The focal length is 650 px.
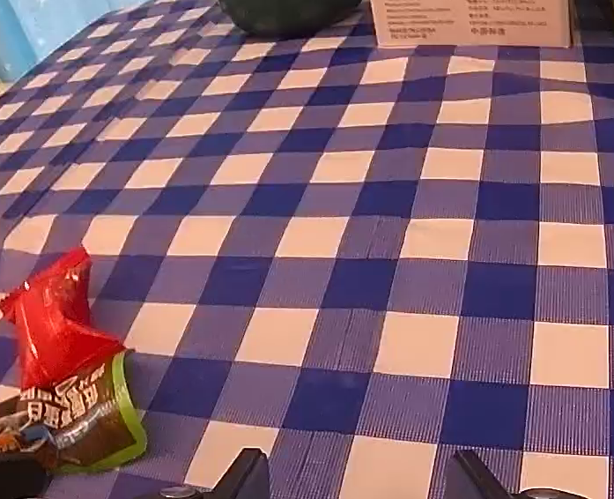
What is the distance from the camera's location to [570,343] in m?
0.220

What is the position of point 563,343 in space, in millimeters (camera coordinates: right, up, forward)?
(91, -32, 221)

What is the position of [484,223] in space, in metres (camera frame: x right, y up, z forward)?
(0.075, 0.012, 0.277)

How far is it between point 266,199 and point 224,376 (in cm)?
10.6

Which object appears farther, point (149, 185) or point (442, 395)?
point (149, 185)

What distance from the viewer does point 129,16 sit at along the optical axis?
65.9 centimetres

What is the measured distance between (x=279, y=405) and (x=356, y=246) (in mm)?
83

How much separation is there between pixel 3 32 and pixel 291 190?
118.1 centimetres

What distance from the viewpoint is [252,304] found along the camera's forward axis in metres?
0.271

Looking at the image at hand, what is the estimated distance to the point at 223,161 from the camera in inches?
14.31

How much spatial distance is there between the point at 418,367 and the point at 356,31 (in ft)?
1.044

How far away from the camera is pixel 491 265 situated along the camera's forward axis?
256 mm

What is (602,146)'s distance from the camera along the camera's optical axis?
0.299m

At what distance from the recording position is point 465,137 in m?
0.328

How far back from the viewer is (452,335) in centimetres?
23.5

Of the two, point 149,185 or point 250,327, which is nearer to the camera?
point 250,327

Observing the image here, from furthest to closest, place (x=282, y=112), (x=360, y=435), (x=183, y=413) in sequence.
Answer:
(x=282, y=112) > (x=183, y=413) > (x=360, y=435)

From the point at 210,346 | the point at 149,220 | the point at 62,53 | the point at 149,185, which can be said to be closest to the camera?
the point at 210,346

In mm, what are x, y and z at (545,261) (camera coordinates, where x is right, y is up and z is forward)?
(95, -4, 251)

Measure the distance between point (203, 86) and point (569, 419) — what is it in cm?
34.6

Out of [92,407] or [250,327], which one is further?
[250,327]

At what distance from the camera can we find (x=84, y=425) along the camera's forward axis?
0.224 m

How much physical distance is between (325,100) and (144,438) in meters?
0.245
